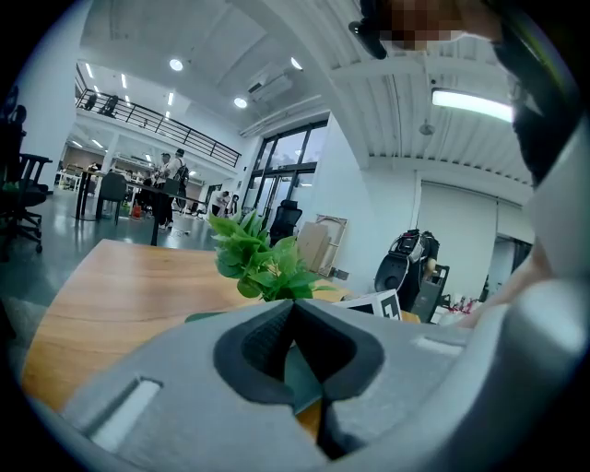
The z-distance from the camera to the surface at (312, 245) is 114 in.
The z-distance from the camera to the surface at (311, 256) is 110 in.
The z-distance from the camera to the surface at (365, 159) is 92 in.
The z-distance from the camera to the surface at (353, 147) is 84 in.
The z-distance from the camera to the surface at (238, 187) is 224 in.
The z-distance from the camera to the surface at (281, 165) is 183 in.
